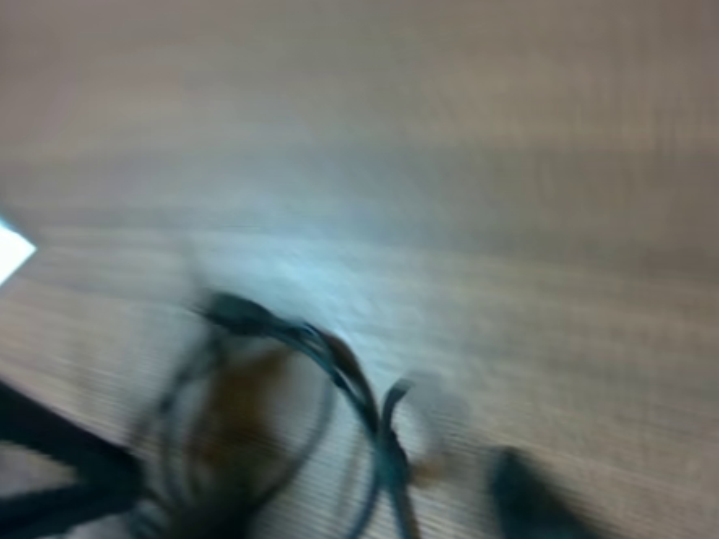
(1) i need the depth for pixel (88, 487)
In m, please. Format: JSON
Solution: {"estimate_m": 0.208}
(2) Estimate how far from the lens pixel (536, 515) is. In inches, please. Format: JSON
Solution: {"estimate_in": 3.2}
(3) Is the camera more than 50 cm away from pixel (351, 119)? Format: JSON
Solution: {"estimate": false}
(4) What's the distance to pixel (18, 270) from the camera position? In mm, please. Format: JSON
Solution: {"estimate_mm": 355}
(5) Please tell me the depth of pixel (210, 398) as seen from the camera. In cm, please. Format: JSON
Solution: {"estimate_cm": 25.0}
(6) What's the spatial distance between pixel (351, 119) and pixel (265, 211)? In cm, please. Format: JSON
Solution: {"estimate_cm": 6.4}
